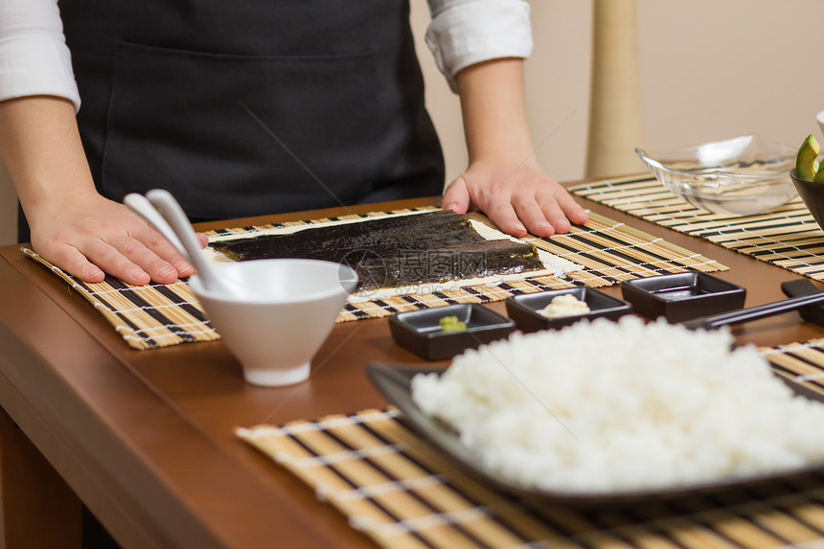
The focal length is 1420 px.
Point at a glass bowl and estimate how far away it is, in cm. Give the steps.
Location: (727, 173)
Edge pixels: (647, 166), (790, 181)
Size in the image = √((790 - 647)² + (181 - 166)²) = 144 px
Actual size ≈ 12.1 cm
Distance = focal length · actual size / size in the image = 1420 · 12.1 / 144 = 119.3 cm
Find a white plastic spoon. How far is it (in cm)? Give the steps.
Location: (181, 237)
Edge pixels: (135, 193), (240, 298)
Size in the image = √((240 - 135)² + (298 - 193)²) = 148 px
Actual size ≈ 8.3 cm
Distance = focal length · actual size / size in the image = 1420 · 8.3 / 148 = 79.6 cm
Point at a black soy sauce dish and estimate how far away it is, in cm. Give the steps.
Location: (540, 300)
Edge pixels: (507, 312), (629, 304)
Size in the image = √((629 - 507)² + (312 - 304)²) = 122 px
Actual size ≈ 7.5 cm
Distance = focal length · actual size / size in the image = 1420 · 7.5 / 122 = 87.3 cm
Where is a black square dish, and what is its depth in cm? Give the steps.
Location: (682, 295)
Edge pixels: (621, 294), (745, 296)
Size in the image = √((745 - 621)² + (296 - 294)²) = 124 px
Actual size ≈ 8.0 cm
Distance = focal length · actual size / size in the image = 1420 · 8.0 / 124 = 91.6 cm
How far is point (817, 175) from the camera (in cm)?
102.0
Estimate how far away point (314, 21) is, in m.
1.289
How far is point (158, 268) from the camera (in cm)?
99.0
